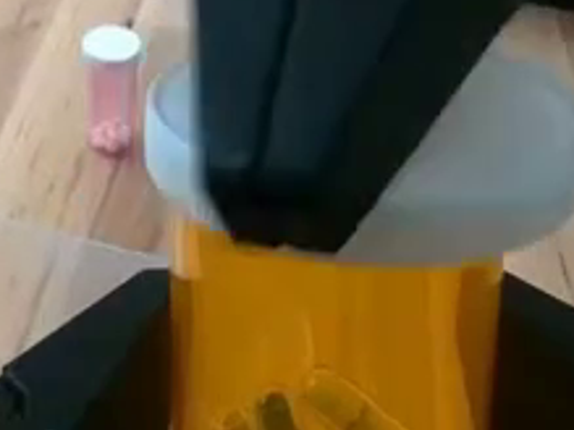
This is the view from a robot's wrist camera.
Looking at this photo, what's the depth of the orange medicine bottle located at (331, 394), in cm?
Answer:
around 8.6 cm
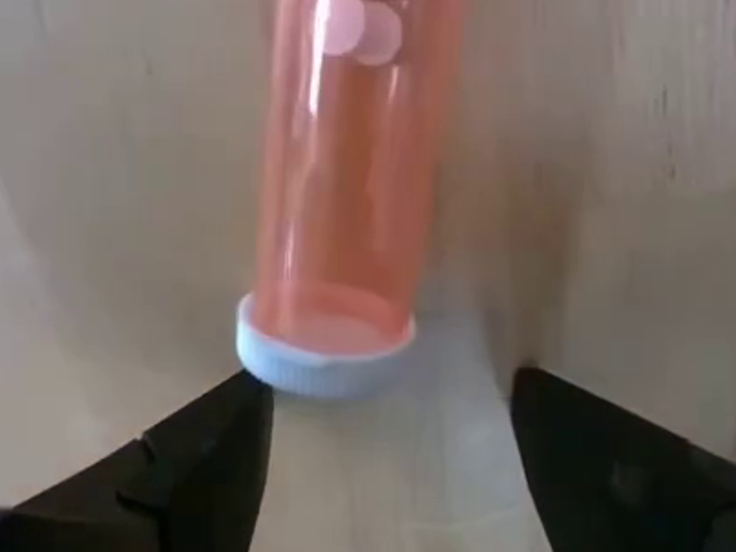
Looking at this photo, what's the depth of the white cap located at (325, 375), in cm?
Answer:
around 9.0 cm
